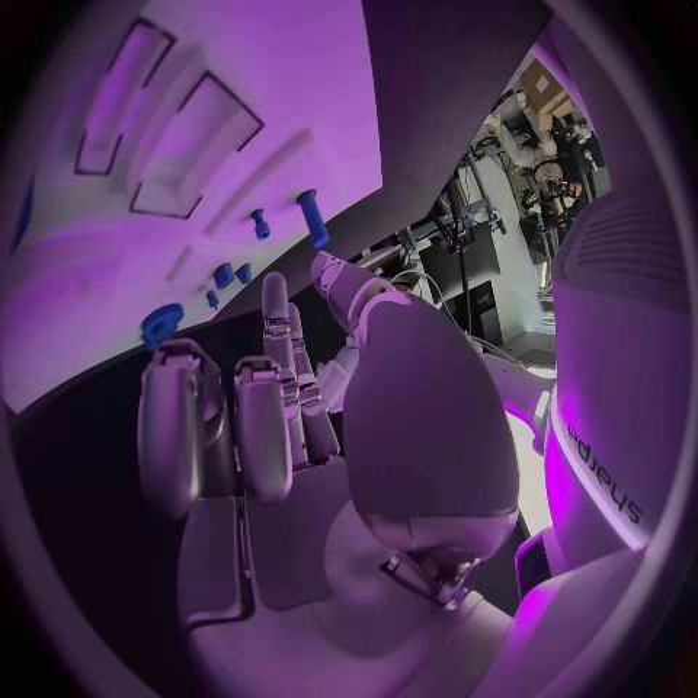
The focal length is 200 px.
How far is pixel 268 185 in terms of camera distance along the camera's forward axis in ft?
0.409

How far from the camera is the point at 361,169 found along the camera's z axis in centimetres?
17.8

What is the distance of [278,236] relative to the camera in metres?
0.219

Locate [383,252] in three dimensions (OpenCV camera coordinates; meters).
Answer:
(0.336, -0.655, 1.562)

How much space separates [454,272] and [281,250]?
1.421 metres

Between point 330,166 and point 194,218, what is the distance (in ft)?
0.395

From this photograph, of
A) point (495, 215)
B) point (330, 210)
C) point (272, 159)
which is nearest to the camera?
point (272, 159)

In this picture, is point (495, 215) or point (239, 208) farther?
point (495, 215)

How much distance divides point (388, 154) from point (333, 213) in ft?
0.324

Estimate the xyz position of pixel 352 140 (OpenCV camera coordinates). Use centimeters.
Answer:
(0.8, -14.1, 13.0)

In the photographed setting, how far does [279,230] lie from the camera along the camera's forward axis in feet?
0.676

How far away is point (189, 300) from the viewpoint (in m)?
0.220

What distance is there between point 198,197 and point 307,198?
104 millimetres

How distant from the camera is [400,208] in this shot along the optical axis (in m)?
0.382

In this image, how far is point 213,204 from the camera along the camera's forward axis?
11.3 centimetres

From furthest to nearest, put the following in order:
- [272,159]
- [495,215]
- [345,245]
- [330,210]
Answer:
[495,215] → [345,245] → [330,210] → [272,159]

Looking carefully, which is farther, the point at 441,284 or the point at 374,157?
the point at 441,284

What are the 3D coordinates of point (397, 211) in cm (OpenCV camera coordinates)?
(12.3, -24.9, 39.3)

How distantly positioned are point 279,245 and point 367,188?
13.4 centimetres

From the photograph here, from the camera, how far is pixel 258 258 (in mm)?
240

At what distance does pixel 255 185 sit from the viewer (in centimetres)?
11.8

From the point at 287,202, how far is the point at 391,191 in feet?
0.668

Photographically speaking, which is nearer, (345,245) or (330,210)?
(330,210)
